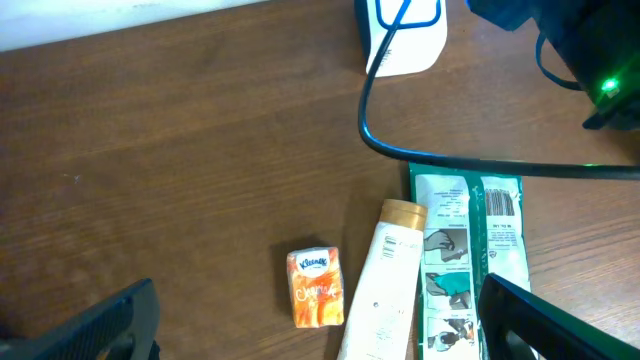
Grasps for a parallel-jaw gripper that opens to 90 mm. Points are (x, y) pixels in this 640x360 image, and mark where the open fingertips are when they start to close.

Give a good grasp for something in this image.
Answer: [[279, 290], [350, 280]]

